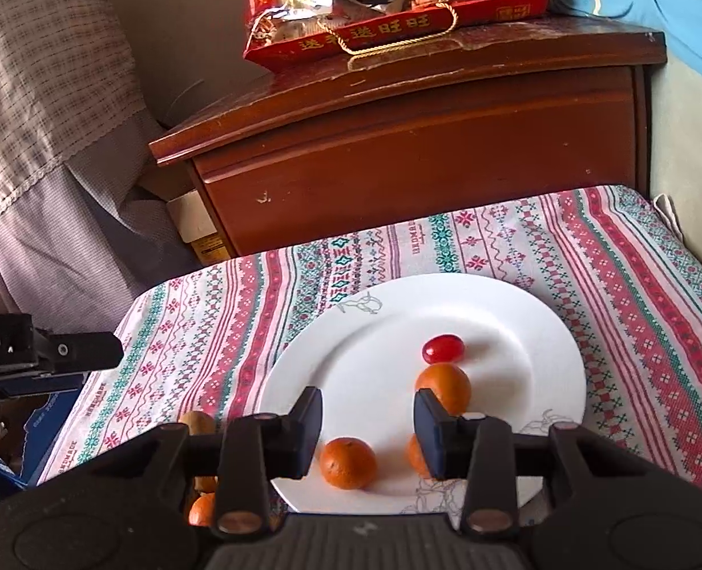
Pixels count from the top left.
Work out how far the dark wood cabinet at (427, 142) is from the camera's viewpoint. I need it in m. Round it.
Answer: 0.36 meters or so.
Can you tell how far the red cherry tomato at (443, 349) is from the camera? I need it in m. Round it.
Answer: That's 0.26 meters.
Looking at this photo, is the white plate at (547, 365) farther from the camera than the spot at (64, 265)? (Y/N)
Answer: N
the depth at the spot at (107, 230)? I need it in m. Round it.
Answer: The camera is 0.55 meters from the spot at (107, 230).
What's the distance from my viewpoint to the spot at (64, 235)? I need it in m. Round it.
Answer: Somewhere near 0.52 meters.
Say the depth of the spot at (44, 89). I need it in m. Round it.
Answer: That's 0.43 meters.
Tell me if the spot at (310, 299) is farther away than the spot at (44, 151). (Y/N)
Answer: N
